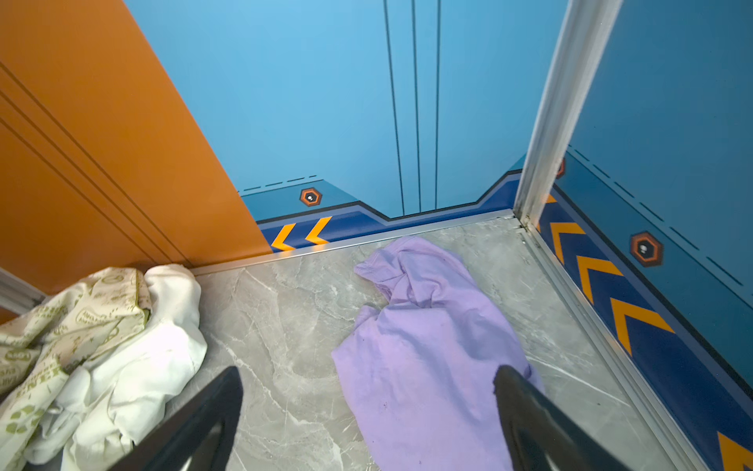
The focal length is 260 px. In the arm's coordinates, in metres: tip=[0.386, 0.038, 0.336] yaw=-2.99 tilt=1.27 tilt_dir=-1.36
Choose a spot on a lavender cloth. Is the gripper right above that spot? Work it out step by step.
Lavender cloth: pixel (419, 358)
Spot straight below the gripper: below the picture
Gap right in the picture ≈ 0.025 m
Gap up in the picture ≈ 0.103 m
Picture right, in the arm's axes = (cos(yaw), sin(yaw)) = (cos(-2.99), sin(-2.99)) = (-0.989, -0.151)
Picture up, in the arm's axes = (-sin(yaw), cos(yaw)) = (0.151, -0.989)
Move = gap right × picture right + gap up × picture up = 0.025 × (-0.989, -0.151) + 0.103 × (0.151, -0.989) = (-0.009, -0.106) m
Target = tip + move = (0.386, 0.038) + (-0.009, -0.106) = (0.377, -0.068) m
Length of the move = √((-0.009)² + (-0.106)²) = 0.106 m
Lined up (within 0.02 m)? 0.106 ≥ 0.02, so no
